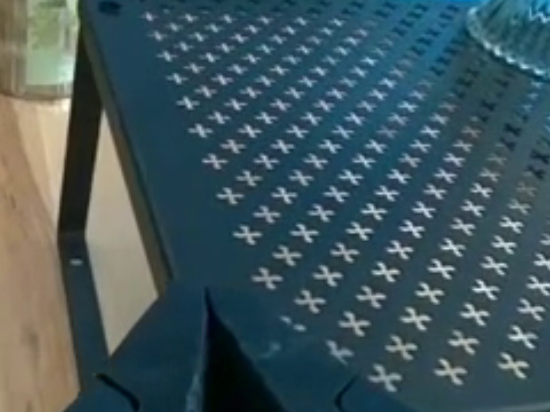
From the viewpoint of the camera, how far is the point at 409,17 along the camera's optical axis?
1.098ft

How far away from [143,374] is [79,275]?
295 millimetres

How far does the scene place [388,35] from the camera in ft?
1.038

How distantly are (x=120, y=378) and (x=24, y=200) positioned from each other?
1.118ft

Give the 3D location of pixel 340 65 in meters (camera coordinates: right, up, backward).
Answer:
(0.023, 0.053, -0.286)

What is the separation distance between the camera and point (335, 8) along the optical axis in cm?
33.0

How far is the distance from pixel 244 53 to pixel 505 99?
9.8 cm

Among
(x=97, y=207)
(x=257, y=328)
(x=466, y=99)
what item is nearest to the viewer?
(x=257, y=328)

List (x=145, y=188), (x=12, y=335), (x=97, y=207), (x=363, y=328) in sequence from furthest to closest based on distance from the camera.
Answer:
(x=97, y=207)
(x=12, y=335)
(x=145, y=188)
(x=363, y=328)

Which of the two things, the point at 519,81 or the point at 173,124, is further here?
the point at 519,81

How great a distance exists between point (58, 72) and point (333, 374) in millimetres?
429

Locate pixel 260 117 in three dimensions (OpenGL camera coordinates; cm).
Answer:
(-0.6, 2.9, -24.7)

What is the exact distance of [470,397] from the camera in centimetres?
17.0

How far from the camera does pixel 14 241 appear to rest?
364mm

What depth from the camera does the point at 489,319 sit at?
191mm

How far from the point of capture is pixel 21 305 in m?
0.332

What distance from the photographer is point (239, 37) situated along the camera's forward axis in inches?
11.42

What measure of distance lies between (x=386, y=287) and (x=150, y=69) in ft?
0.383

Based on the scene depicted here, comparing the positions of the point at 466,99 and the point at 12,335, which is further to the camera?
the point at 12,335

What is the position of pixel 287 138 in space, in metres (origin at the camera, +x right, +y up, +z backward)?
(0.003, 0.021, -0.237)

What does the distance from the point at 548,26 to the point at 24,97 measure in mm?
313

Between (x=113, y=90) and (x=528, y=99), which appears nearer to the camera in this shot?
(x=113, y=90)

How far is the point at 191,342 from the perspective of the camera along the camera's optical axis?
0.272 ft
